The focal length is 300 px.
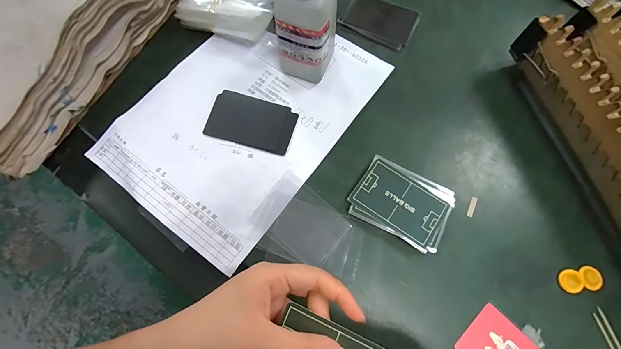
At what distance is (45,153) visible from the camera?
320mm

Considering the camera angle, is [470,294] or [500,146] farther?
[500,146]

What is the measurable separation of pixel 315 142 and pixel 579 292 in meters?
0.289

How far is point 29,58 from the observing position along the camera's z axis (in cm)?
27.8

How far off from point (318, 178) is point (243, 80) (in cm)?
15.0

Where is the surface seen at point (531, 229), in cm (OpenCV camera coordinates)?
(22.0, 5.5, 29.7)

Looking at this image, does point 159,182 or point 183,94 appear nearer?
point 159,182

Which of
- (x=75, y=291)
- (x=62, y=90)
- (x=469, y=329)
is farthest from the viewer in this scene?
(x=75, y=291)

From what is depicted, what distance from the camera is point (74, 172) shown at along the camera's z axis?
33.5 cm

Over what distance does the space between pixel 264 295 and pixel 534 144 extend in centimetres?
32.5

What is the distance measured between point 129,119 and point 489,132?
1.318 feet

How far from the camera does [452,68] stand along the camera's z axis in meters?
0.354

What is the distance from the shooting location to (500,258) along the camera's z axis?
0.291 metres

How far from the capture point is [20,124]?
288 mm

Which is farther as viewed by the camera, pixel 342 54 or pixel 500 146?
pixel 342 54

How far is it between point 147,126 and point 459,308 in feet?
1.209

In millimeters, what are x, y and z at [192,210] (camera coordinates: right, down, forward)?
(-119, 36, 300)

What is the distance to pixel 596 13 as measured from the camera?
11.73 inches

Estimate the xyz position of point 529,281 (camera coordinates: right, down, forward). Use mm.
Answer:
(209, 101, 284)

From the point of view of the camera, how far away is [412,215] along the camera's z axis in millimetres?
289

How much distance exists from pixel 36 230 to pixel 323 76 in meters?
1.280

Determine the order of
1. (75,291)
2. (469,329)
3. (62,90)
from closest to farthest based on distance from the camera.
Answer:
1. (469,329)
2. (62,90)
3. (75,291)

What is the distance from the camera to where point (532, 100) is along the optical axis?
34.2 cm
